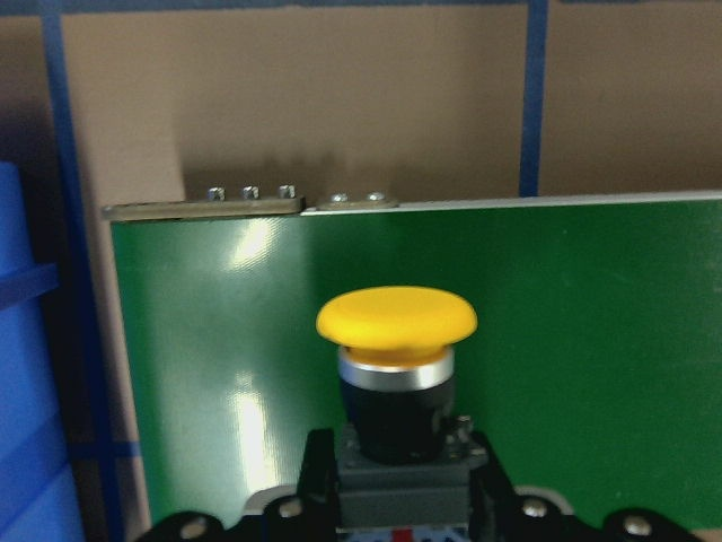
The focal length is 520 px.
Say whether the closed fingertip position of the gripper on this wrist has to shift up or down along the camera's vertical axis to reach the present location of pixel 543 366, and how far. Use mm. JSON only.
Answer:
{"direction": "up", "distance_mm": 21}

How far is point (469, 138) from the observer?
0.833ft

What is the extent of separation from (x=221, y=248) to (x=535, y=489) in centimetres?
13.3

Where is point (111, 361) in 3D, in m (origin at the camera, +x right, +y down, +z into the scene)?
(-0.137, 0.048, 0.283)

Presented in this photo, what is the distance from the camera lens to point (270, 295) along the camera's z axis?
20.1cm

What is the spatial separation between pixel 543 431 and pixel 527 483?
0.024 meters

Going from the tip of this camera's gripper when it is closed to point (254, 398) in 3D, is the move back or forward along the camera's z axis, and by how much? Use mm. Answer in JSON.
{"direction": "forward", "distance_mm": 47}

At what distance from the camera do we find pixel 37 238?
266mm

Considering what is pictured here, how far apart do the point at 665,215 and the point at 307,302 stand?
0.137 metres

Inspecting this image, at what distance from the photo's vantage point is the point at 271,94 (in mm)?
251

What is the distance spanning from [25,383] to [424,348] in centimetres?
22.3

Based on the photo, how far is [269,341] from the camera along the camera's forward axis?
0.204m

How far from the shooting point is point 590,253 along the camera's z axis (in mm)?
197

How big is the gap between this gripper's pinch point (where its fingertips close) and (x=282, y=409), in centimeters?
6.6

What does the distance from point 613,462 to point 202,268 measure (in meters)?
0.181

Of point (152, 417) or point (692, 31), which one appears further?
point (692, 31)

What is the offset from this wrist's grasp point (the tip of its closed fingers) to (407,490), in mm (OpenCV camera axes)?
(-2, -3, -30)

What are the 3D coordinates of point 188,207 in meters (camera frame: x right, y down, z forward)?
(-0.067, -0.025, 0.199)

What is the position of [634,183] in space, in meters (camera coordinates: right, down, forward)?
(0.133, -0.044, 0.258)

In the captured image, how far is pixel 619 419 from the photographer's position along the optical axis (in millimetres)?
209

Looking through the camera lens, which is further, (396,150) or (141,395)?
(396,150)

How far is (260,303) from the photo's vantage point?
20.1cm

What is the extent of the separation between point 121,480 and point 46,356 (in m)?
0.083

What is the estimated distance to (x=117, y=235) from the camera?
0.196 metres

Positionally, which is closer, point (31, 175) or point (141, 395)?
point (141, 395)
